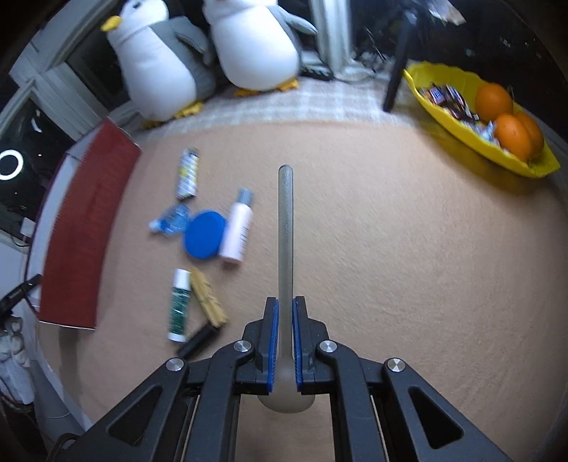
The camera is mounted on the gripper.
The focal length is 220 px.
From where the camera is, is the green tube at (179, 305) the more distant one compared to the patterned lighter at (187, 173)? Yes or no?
no
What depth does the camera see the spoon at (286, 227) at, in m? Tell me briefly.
Seen from the camera, the spoon at (286, 227) lies at a depth of 0.124 m.
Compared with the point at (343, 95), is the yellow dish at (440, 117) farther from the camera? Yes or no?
no
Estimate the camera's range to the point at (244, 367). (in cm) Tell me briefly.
The point at (244, 367) has a depth from the camera of 6.7 cm.
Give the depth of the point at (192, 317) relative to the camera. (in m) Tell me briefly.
The camera is separated from the point at (192, 317) by 0.195 m.
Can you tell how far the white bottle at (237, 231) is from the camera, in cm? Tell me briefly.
The distance between the lens and the white bottle at (237, 231) is 19.4 cm.
